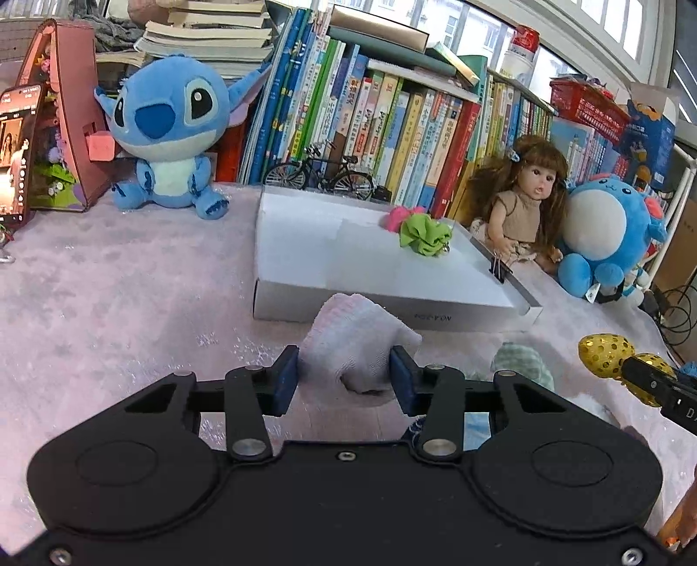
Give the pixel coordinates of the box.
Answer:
[394,308]

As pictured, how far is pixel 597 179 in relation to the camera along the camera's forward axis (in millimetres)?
484

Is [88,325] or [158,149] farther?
[158,149]

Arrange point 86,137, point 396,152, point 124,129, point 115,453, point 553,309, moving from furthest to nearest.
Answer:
point 396,152
point 553,309
point 86,137
point 124,129
point 115,453

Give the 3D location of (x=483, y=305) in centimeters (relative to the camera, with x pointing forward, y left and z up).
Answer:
(28.2, -12.7, -2.9)

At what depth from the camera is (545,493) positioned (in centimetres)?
3.8

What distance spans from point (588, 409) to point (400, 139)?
50.5 cm

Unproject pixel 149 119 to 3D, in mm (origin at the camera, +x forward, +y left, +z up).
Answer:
(261, 202, 160)

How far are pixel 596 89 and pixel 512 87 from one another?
237 mm

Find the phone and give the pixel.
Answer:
(17, 152)

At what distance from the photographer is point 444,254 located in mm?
438

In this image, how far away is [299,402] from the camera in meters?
0.19

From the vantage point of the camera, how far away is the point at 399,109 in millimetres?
512

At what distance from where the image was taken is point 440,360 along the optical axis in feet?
0.84

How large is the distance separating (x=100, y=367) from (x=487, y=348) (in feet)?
1.05

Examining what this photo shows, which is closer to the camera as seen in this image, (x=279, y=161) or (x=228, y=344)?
(x=228, y=344)

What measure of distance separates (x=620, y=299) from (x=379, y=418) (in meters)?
0.68

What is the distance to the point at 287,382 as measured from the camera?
10.9cm

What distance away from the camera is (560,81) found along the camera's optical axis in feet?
1.81
